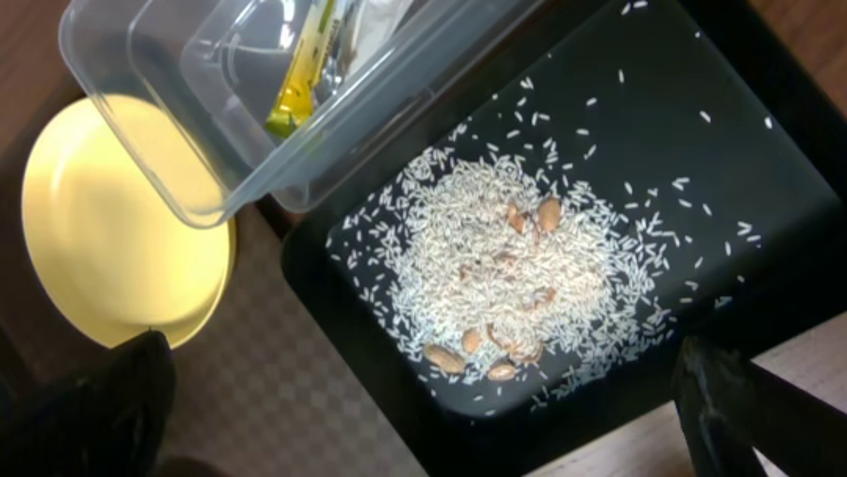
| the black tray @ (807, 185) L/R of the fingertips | Right. |
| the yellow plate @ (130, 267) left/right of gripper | Left. |
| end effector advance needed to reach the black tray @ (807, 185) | 0.158 metres. |
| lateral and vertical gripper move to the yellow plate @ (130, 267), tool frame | Left by 0.217 metres; down by 0.138 metres. |
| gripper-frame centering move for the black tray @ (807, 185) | Right by 0.192 metres; down by 0.030 metres. |
